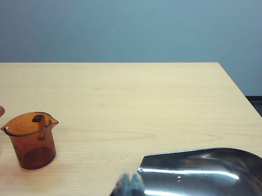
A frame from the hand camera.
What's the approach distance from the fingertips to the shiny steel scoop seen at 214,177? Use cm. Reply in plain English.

Something like 11.5cm.

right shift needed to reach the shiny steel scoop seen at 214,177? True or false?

True.

